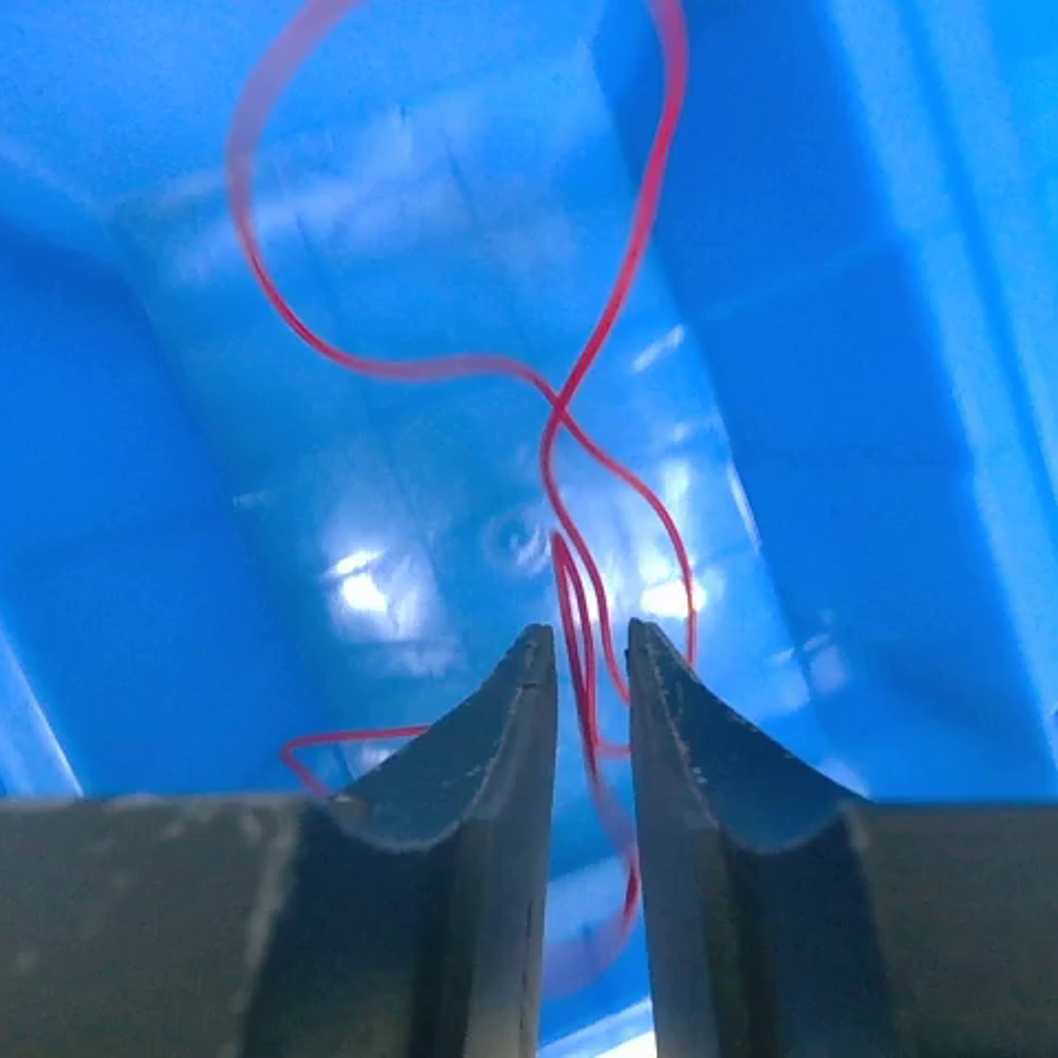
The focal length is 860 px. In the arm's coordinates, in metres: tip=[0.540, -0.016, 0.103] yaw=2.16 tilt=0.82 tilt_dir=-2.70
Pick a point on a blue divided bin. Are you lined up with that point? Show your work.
Blue divided bin: at (911, 375)
Spot straight below the gripper: (544, 582)
Gap right in the image ≈ 0.050 m
Gap up in the image ≈ 0.045 m
Image right, in the arm's axes = (cos(yaw), sin(yaw)) = (cos(2.16), sin(2.16)) = (-0.556, 0.831)
Image up, in the arm's axes = (-sin(yaw), cos(yaw)) = (-0.831, -0.556)
Move = gap right × image right + gap up × image up = 0.050 × (-0.556, 0.831) + 0.045 × (-0.831, -0.556) = (-0.065, 0.017) m
Goal = tip + move = (0.540, -0.016) + (-0.065, 0.017) = (0.475, 0.001) m
Length of the move = √((-0.065)² + 0.017²) = 0.067 m
Lined up (within 0.02 m)? 0.067 ≥ 0.02, so no
